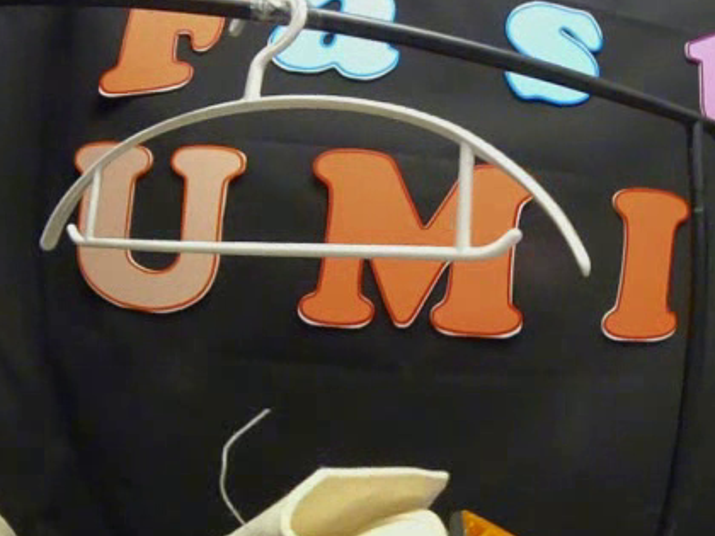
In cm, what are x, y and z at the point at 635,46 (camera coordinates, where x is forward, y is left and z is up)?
(92.8, -56.0, 52.2)

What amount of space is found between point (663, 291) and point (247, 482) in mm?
890

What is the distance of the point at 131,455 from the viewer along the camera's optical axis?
3.056ft

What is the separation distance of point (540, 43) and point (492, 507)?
1010 mm

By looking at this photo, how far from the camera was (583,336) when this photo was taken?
0.925 m

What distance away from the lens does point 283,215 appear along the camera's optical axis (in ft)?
3.154

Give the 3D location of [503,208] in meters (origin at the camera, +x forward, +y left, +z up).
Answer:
(0.941, -0.259, 0.121)

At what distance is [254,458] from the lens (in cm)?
92.9

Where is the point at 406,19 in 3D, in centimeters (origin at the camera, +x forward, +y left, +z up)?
(93.3, -7.9, 53.5)

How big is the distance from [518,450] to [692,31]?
1.064 metres

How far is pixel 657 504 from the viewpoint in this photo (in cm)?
87.5

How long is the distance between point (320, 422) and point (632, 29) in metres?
1.080

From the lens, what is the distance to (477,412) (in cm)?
91.7

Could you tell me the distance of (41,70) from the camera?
0.895m

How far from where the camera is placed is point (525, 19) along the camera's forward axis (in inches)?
36.67

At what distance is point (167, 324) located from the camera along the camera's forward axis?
934 millimetres

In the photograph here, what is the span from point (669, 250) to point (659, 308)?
0.131 metres

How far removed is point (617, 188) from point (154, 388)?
0.964m
